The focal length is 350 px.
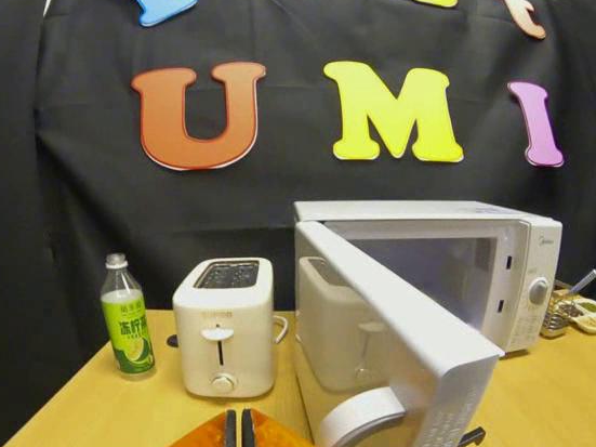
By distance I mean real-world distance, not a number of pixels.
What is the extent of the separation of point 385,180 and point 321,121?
209mm

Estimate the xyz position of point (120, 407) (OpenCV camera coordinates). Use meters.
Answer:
(-0.217, 0.260, 0.333)

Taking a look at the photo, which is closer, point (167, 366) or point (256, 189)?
point (167, 366)

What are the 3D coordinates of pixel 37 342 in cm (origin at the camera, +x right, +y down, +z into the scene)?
(-58.5, 29.3, 57.3)

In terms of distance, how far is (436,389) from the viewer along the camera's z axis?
0.099m

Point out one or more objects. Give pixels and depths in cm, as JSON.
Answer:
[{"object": "green-labelled bottle", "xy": [126, 318], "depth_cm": 39.3}, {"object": "white toaster", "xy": [223, 326], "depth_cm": 36.2}, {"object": "microwave door", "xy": [413, 354], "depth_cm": 11.7}]

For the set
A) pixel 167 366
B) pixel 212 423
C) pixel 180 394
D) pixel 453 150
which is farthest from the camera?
pixel 453 150

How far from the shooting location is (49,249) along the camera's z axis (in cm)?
63.6

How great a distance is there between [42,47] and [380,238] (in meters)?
0.943

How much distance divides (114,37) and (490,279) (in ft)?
3.195

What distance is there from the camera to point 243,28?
0.717 metres

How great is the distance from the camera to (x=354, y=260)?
240mm

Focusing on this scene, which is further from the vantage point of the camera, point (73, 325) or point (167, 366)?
point (73, 325)

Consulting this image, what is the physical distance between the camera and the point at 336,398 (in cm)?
21.6

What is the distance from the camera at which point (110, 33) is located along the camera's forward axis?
0.651 m

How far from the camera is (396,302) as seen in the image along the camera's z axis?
15.9 cm

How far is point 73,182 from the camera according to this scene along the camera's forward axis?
65.3 cm

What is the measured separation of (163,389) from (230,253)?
39.0 centimetres
